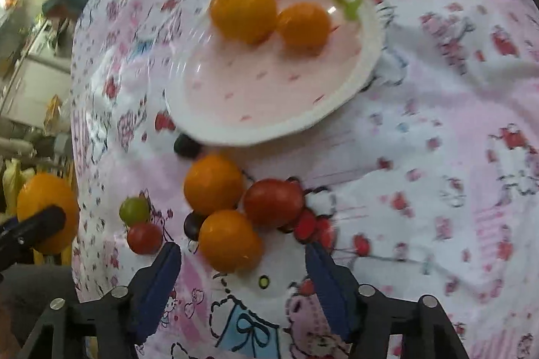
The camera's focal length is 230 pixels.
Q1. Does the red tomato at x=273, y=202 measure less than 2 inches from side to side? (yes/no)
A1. yes

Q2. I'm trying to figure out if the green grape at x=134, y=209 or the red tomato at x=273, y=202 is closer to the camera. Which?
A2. the red tomato

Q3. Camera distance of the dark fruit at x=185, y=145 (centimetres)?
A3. 19 centimetres

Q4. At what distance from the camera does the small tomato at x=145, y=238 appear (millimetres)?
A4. 188 millimetres

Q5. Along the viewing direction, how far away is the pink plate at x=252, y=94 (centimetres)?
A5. 18 centimetres

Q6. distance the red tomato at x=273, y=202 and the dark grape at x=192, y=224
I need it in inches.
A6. 3 inches

